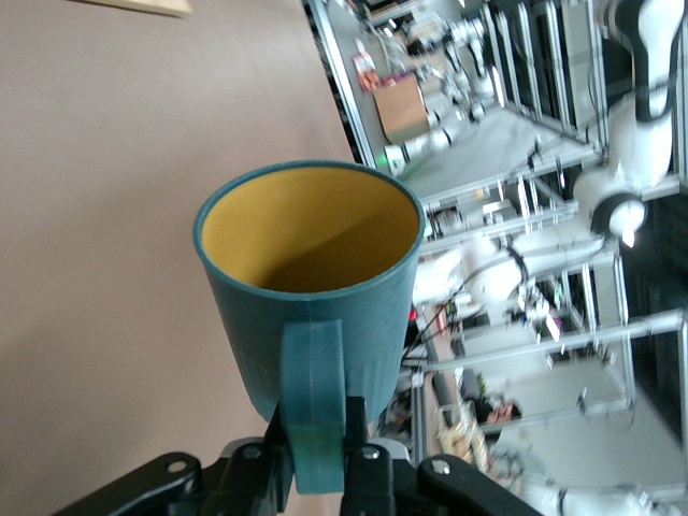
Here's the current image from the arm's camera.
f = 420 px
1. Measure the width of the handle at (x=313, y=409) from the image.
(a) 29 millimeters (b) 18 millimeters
b
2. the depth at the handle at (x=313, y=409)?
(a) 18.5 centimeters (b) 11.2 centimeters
b
